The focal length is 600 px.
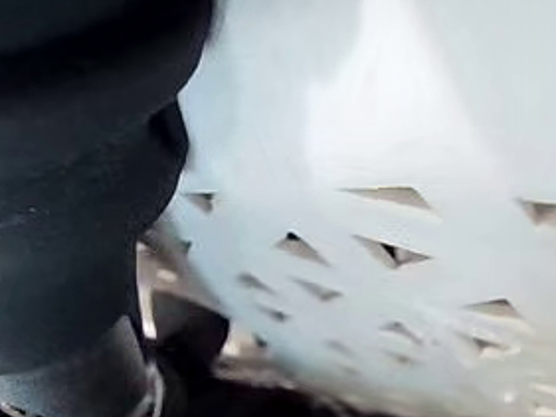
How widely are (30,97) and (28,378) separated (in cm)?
5.9

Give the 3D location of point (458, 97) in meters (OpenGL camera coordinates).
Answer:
(0.015, 0.009, -0.050)

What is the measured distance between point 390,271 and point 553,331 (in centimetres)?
2.3

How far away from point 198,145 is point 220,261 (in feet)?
0.099

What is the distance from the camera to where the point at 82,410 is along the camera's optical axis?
0.345ft

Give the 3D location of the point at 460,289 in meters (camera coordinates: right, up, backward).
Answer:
(0.024, -0.011, -0.076)

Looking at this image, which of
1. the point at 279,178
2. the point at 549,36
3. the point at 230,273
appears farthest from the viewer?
the point at 230,273

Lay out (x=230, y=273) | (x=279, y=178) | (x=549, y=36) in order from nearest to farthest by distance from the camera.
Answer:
(x=549, y=36) → (x=279, y=178) → (x=230, y=273)

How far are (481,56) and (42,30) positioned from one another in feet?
0.110

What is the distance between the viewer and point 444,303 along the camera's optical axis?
0.081 m

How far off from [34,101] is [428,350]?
2.84 inches

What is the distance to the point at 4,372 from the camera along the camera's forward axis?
9.1cm

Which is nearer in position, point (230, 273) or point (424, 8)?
point (424, 8)

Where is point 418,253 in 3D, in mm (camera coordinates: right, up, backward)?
(18, -6, -73)

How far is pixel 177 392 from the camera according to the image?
13.6cm

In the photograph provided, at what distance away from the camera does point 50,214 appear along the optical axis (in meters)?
0.066

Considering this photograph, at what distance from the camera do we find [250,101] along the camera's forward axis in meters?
0.065

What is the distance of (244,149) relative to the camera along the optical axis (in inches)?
2.86

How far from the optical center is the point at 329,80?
5.6 centimetres

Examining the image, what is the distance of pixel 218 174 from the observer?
0.262 ft

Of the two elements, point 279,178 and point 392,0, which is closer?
point 392,0

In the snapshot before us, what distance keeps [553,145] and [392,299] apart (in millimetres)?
44
